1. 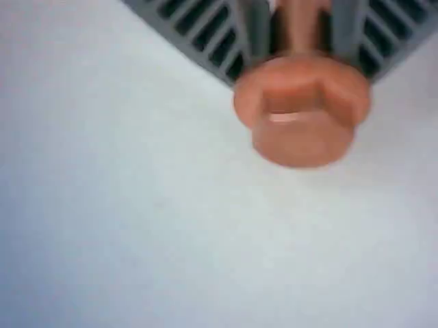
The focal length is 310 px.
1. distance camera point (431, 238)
15.7 cm.
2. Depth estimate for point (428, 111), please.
13.5 cm.
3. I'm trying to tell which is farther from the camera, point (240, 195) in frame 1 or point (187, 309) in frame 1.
Point (187, 309) in frame 1.
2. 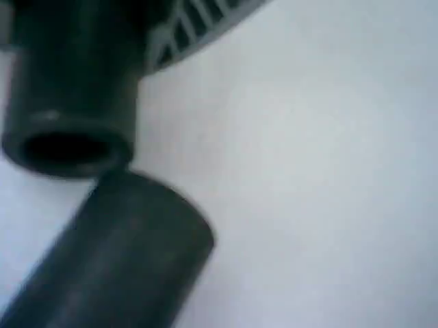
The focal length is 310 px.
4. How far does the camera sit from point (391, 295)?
15.2 cm.
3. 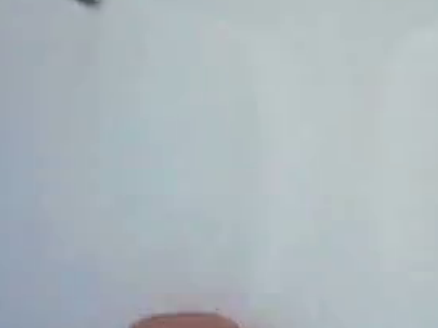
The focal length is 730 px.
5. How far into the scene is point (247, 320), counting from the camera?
24.6 cm.
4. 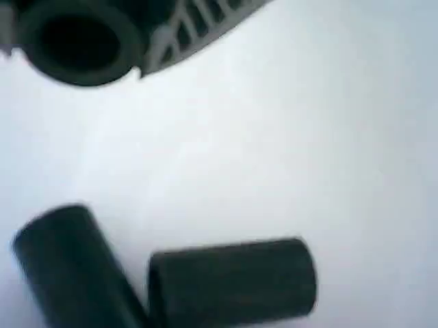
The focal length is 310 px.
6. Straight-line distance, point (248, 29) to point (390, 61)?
7.7 cm.
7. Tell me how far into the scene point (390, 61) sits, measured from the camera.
16.4 cm.
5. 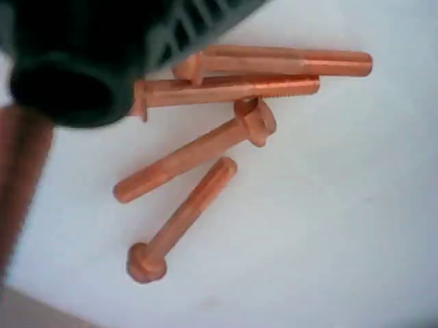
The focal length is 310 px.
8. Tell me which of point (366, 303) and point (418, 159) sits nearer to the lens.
Point (418, 159).
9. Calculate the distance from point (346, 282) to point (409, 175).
7.5 cm.
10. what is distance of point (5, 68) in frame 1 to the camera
13.9 cm.
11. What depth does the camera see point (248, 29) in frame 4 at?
16.0 cm.
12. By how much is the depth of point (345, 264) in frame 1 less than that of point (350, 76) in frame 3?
8.1 cm.
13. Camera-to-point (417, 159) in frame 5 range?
14.7 cm.
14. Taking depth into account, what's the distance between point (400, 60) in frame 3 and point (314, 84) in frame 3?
3.1 cm.
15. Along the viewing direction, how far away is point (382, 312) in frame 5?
20.0 cm.
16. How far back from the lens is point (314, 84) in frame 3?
24.8 cm.
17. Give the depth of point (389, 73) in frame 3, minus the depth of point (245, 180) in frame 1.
9.2 cm.
